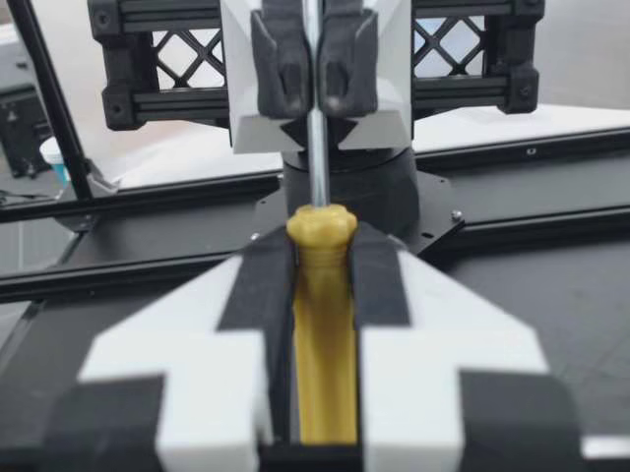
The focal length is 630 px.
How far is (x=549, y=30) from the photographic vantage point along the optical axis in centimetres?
72.5

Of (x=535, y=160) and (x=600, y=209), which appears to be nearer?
(x=600, y=209)

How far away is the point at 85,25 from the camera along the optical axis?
2.239 ft

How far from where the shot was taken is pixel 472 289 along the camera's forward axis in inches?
21.17

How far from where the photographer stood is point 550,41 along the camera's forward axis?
28.73 inches

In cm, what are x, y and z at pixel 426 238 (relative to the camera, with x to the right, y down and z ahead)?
(10.3, -0.6, 56.6)

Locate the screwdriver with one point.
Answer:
(323, 343)

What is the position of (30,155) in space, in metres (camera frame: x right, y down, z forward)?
(-1.397, -0.445, 3.104)

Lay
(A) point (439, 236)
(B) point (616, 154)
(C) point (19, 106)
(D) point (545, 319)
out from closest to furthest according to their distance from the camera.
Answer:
(D) point (545, 319) < (A) point (439, 236) < (B) point (616, 154) < (C) point (19, 106)

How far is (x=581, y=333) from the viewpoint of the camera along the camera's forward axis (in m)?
0.471

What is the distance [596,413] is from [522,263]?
7.22 inches

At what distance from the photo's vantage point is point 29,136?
3.058m

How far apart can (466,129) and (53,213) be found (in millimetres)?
523

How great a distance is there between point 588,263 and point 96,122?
1.827 feet

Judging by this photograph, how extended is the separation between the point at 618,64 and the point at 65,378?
2.260ft

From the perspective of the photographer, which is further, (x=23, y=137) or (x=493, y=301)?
(x=23, y=137)

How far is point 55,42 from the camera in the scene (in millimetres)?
681

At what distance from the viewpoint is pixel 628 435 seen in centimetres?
38.6
